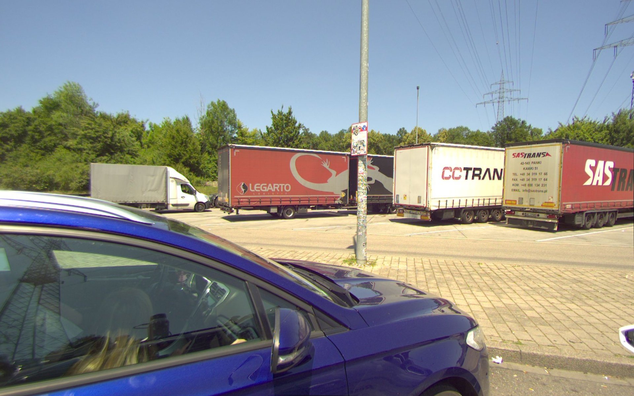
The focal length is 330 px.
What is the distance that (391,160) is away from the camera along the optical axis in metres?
17.9

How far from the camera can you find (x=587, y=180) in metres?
15.7

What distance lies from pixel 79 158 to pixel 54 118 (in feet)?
27.3

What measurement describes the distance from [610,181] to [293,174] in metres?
16.9

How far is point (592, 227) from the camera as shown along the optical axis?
50.8 feet

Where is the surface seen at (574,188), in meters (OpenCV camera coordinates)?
(11.82, -0.52, 15.09)

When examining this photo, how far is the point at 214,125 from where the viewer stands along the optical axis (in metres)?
40.5

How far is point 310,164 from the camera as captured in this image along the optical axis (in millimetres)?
19727

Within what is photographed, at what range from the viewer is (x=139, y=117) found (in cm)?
4600

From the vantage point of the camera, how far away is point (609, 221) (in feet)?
59.0

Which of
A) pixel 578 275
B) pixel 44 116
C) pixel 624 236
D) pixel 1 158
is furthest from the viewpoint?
pixel 44 116

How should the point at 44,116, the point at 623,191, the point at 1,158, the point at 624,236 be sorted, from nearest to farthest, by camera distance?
the point at 624,236 → the point at 623,191 → the point at 1,158 → the point at 44,116

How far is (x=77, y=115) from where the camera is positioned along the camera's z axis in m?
41.1

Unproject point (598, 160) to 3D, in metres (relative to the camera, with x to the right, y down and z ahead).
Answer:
(13.94, -1.91, 16.21)

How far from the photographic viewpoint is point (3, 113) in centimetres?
3999

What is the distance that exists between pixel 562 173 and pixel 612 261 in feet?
26.6

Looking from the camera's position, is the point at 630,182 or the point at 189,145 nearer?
the point at 630,182

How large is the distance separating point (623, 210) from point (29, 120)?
57538mm

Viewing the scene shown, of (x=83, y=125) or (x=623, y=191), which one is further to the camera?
(x=83, y=125)

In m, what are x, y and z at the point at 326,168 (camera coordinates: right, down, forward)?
(0.41, -1.90, 20.32)

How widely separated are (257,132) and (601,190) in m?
38.6

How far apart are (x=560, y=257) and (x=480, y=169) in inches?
420

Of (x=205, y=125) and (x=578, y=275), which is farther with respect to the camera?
(x=205, y=125)
